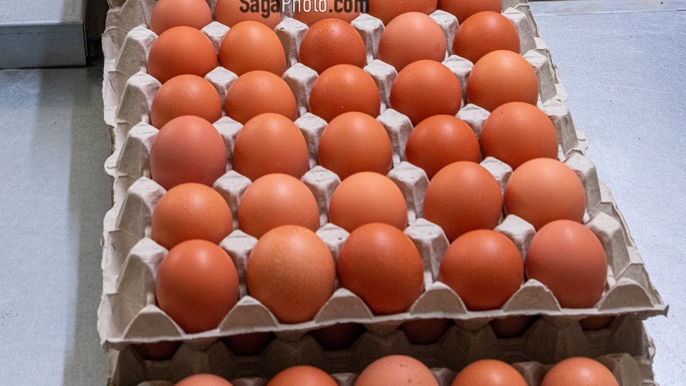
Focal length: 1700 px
* **depth at the cardboard egg tray at column 428, row 237 (centimeters):** 92.7
* **camera-to-point at column 443, row 353 distance (centimeters):** 91.4
* **the point at column 268, row 306 depth value (centimeters):** 88.5
* **viewer distance to the point at column 485, row 337 (centimeters):** 90.8
* **sensor-to-point at column 20, row 275 distance (centimeters):** 103.9
